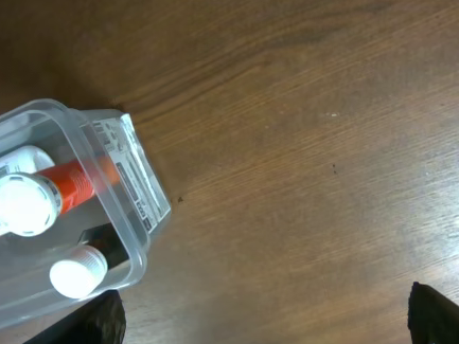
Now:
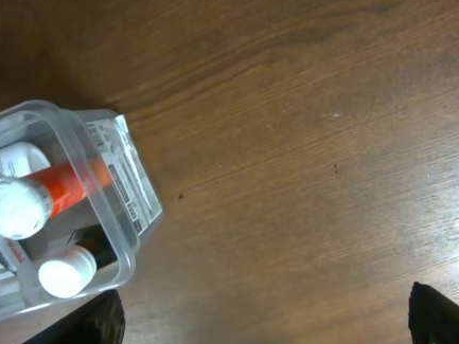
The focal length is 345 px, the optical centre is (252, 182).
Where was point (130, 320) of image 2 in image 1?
[133, 323]
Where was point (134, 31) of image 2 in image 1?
[131, 35]
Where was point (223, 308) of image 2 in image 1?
[225, 310]
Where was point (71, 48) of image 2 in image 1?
[70, 53]
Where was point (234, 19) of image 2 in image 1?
[231, 22]
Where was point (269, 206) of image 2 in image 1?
[269, 207]
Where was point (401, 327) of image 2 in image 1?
[403, 326]
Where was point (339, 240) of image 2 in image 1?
[340, 240]
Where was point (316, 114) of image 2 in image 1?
[314, 115]
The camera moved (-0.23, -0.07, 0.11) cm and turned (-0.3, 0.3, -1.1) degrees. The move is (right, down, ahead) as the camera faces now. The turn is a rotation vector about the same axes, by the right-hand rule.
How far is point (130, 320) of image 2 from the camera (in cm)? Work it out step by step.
Same point in image 1: (133, 323)
Lens distortion: small
With the camera's turn undone = (133, 323) rotated by (0.3, -0.3, 1.1) degrees = (129, 319)
Shift in x = 129 - 130 = -1 px, too small to triangulate
Estimated depth ≈ 36.7 cm
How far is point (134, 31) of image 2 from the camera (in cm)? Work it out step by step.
Same point in image 1: (131, 35)
Lens distortion: small
With the camera's turn undone = (131, 35) rotated by (0.3, -0.3, 1.1) degrees = (132, 30)
Shift in x = 132 - 134 = -2 px, too small to triangulate
Estimated depth ≈ 28.2 cm
